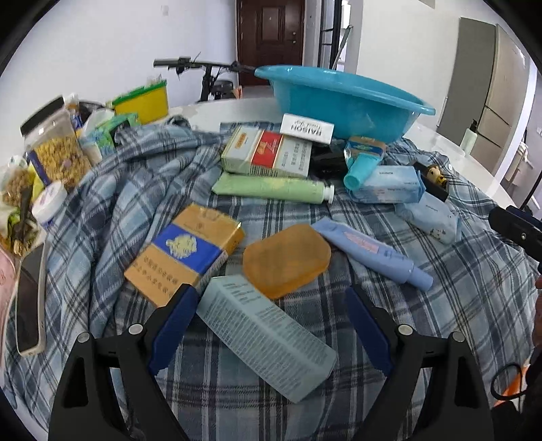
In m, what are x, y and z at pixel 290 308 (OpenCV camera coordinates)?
(0.014, 0.054, 0.134)

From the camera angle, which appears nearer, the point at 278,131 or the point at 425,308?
the point at 425,308

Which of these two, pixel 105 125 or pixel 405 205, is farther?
pixel 105 125

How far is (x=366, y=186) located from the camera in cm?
18.7

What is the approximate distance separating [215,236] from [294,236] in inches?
2.29

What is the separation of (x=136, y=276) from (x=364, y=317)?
143mm

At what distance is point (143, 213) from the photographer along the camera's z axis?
0.150 m

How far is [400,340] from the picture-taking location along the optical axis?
6.1 centimetres

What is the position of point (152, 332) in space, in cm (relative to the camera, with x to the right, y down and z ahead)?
(-4.7, 4.1, 6.5)

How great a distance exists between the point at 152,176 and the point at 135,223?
0.055m

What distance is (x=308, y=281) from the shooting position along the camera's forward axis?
0.472 ft

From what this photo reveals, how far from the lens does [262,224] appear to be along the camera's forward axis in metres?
0.181

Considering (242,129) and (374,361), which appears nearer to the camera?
(374,361)

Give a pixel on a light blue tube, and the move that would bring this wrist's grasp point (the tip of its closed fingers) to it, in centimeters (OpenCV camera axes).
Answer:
(372,253), offset (7.8, -1.6, 1.4)

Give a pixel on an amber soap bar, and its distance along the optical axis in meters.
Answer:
(287, 260), 0.140 meters

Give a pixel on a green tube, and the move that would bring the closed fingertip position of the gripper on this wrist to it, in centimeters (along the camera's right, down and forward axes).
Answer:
(271,187), offset (0.1, -7.4, 6.4)

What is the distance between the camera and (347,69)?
4.044 ft

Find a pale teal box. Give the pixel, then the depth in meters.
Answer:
(267, 339), 0.094 meters

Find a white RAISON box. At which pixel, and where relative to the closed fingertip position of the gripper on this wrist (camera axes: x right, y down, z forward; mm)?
(306, 128), offset (38, -141, 69)

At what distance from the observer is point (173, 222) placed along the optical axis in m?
0.156

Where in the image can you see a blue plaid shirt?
(457, 305)

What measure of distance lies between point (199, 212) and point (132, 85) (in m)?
0.980

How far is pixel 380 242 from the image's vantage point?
0.156 m
